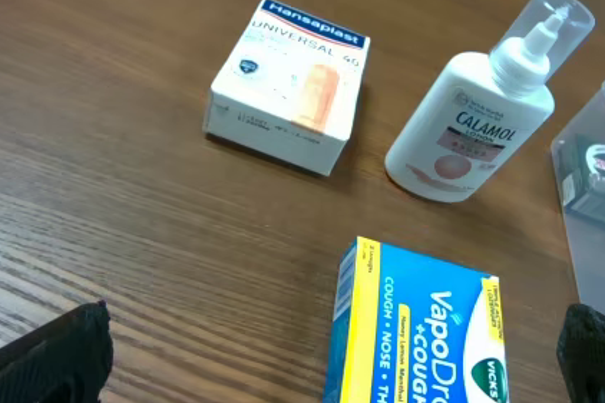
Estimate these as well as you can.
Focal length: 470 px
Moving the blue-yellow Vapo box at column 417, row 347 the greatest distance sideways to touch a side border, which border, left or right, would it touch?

Left.

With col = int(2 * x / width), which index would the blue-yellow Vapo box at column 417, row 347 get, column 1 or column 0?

Column 1.

